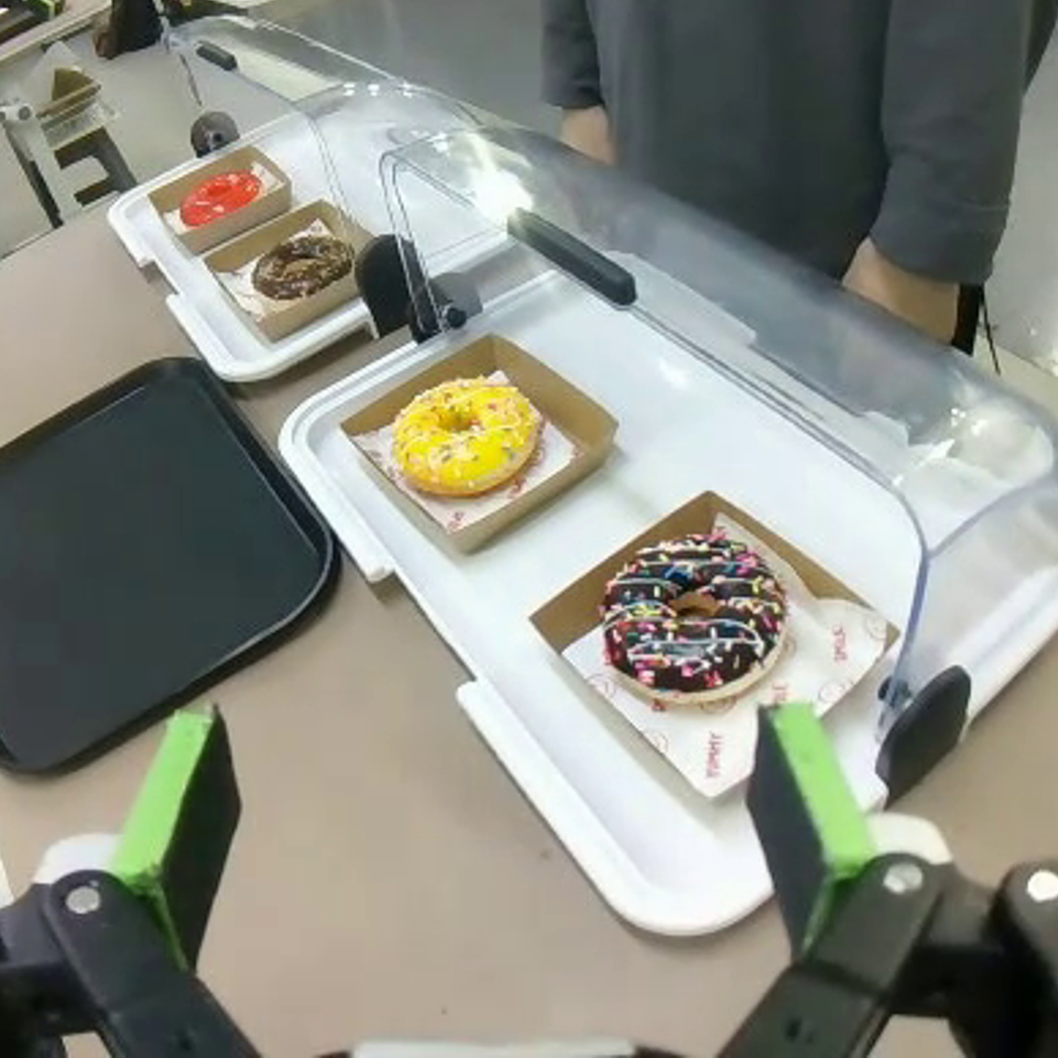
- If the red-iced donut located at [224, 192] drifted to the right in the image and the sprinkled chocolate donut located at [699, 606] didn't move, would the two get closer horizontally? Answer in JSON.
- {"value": "yes"}
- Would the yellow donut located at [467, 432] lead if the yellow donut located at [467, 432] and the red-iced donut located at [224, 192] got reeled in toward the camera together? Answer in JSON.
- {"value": "yes"}
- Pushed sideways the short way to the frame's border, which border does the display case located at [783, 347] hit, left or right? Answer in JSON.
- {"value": "right"}
